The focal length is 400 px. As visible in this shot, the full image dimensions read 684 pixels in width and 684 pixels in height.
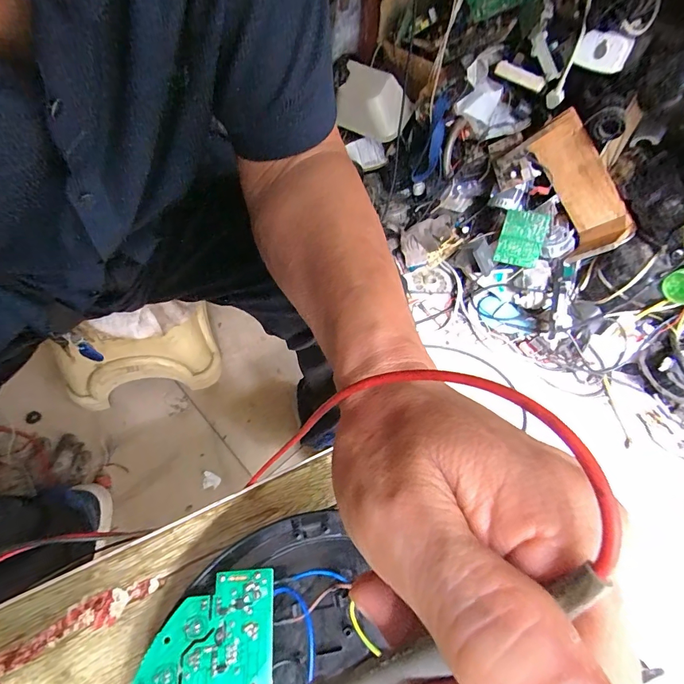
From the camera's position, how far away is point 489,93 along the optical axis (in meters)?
0.871

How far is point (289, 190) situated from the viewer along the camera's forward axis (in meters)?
0.293

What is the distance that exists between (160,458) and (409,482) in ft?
2.511

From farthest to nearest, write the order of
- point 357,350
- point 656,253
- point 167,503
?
point 656,253, point 167,503, point 357,350

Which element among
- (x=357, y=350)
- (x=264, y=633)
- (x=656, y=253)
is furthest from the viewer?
(x=656, y=253)

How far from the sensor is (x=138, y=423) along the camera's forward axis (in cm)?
80.3

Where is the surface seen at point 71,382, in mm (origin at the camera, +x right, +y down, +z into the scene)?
(-512, 77, 751)

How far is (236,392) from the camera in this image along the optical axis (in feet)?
2.799

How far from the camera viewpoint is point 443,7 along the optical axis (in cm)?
88.9

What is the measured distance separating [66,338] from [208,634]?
423mm

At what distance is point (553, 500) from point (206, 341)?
79.0cm

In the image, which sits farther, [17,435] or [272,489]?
[17,435]

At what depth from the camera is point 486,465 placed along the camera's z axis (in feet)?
0.335

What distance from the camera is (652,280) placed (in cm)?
83.1

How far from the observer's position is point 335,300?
0.675 feet

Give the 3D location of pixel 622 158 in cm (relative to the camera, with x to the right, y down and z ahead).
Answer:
(60.9, -39.9, 86.2)

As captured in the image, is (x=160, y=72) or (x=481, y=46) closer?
(x=160, y=72)

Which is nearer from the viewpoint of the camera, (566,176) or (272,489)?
(272,489)

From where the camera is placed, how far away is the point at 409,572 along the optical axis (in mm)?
92

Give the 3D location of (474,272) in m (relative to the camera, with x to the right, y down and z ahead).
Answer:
(0.327, -0.171, 0.976)

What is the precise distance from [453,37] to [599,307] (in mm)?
690

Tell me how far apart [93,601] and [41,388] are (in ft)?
2.365

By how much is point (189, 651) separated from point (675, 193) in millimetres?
1055
